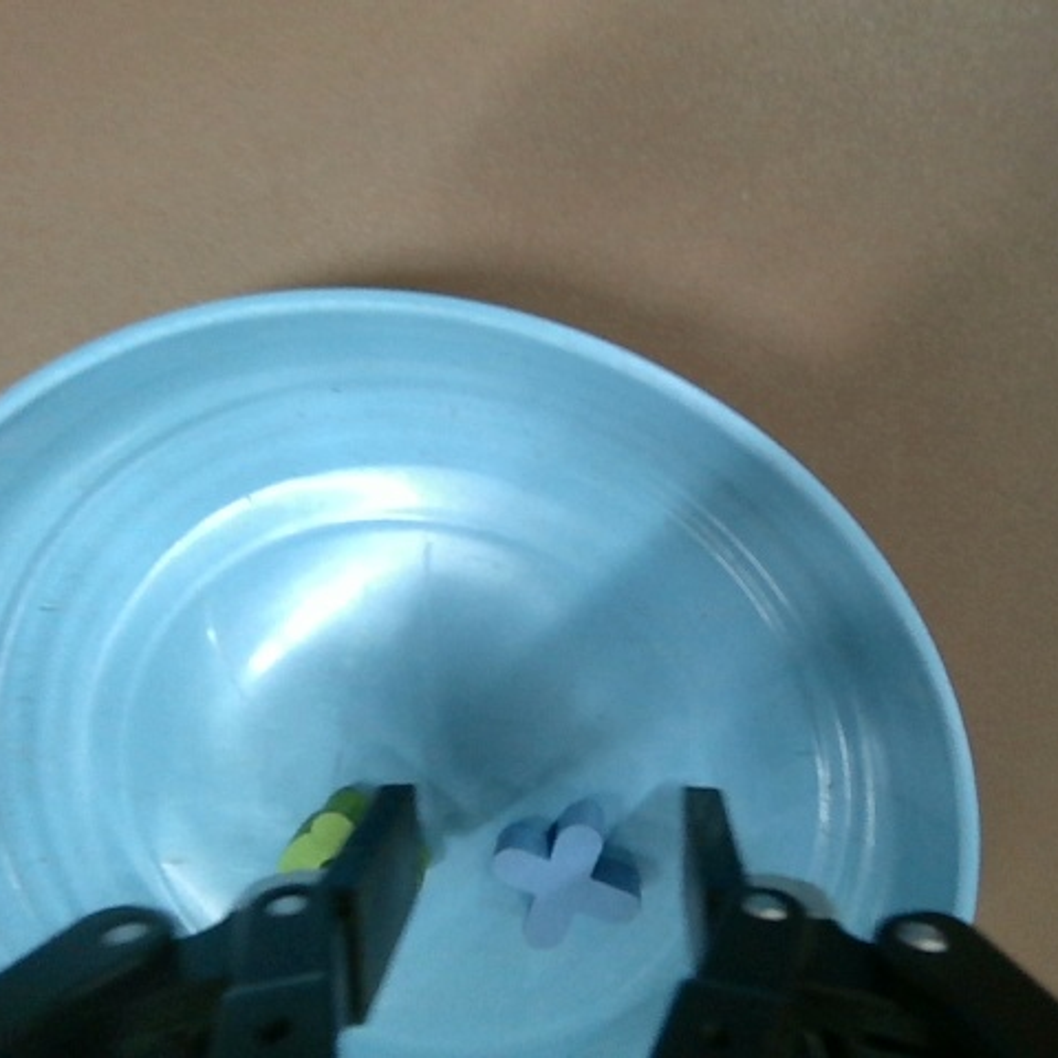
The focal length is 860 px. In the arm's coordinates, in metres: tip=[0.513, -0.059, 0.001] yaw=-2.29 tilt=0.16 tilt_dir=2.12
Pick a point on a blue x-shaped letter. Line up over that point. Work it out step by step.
Blue x-shaped letter: at (574, 876)
Spot straight below the gripper: (546, 861)
Error right in the image ≈ 0.006 m
Error up in the image ≈ -0.002 m
Image right, in the arm's axes = (cos(yaw), sin(yaw)) = (cos(-2.29), sin(-2.29)) = (-0.659, -0.752)
Image up, in the arm's axes = (-sin(yaw), cos(yaw)) = (0.752, -0.659)
Move = error right × image right + error up × image up = 0.006 × (-0.659, -0.752) + (-0.002) × (0.752, -0.659) = (-0.005, -0.003) m
Target = tip + move = (0.513, -0.059) + (-0.005, -0.003) = (0.508, -0.062) m
Distance to move = √((-0.005)² + (-0.003)²) = 0.006 m
Lined up already (within 0.02 m)? 0.006 < 0.02, so yes
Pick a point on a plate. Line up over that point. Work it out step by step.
Plate: at (439, 510)
Spot straight below the gripper: (546, 861)
Error right in the image ≈ -0.017 m
Error up in the image ≈ 0.069 m
Image right, in the arm's axes = (cos(yaw), sin(yaw)) = (cos(-2.29), sin(-2.29)) = (-0.659, -0.752)
Image up, in the arm's axes = (-sin(yaw), cos(yaw)) = (0.752, -0.659)
Move = error right × image right + error up × image up = -0.017 × (-0.659, -0.752) + 0.069 × (0.752, -0.659) = (0.063, -0.033) m
Target = tip + move = (0.513, -0.059) + (0.063, -0.033) = (0.576, -0.092) m
Distance to move = √(0.063² + (-0.033)²) = 0.071 m
Lined up already (within 0.02 m)? 0.071 ≥ 0.02, so no
